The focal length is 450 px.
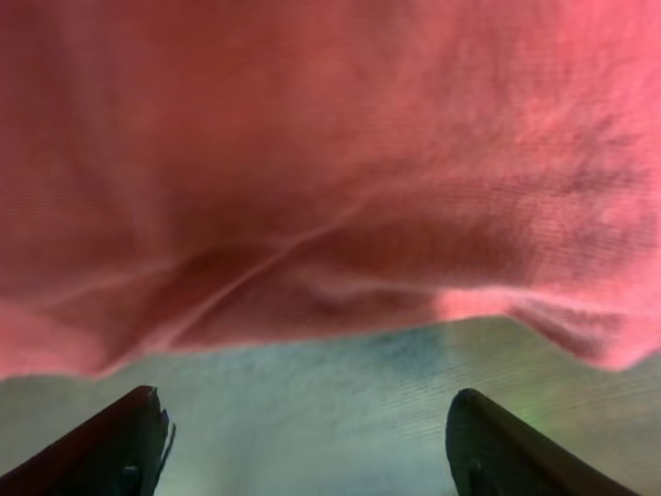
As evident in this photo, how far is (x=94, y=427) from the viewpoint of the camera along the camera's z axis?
0.227 feet

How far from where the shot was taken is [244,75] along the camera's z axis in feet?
0.196

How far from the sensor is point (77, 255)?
93 millimetres

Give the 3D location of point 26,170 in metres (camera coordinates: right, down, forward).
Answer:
(-0.056, -0.014, 0.079)

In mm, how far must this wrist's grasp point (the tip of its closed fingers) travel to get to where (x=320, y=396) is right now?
28

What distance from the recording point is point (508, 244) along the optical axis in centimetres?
6.8

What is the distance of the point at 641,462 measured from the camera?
0.388 ft

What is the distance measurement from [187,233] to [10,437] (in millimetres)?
175

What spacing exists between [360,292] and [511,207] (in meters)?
0.032

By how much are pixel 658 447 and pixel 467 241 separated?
8.7 centimetres

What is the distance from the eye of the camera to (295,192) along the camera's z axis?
0.072m

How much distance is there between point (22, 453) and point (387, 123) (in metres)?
0.231

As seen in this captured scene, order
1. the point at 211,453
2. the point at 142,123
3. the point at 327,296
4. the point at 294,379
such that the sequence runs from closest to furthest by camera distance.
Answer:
the point at 142,123
the point at 327,296
the point at 294,379
the point at 211,453

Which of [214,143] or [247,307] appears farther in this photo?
[247,307]

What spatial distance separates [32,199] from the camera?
8.4 cm

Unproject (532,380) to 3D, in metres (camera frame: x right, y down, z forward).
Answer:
(0.045, 0.030, 0.103)

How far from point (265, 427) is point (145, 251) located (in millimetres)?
78

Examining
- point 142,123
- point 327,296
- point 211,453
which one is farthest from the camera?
point 211,453

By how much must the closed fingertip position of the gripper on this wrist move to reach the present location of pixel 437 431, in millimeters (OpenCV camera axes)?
(35, 16, 30)

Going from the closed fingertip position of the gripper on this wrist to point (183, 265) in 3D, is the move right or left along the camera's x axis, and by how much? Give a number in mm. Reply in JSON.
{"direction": "left", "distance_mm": 24}

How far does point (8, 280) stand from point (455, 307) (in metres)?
0.104

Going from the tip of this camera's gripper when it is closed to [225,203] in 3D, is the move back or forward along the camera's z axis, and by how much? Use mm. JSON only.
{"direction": "back", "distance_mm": 19}

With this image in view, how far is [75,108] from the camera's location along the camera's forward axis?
0.068 m

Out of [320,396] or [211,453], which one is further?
[211,453]

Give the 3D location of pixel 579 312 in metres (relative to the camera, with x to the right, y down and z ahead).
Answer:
(0.039, 0.010, 0.072)

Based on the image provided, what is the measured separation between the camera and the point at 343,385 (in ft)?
0.381
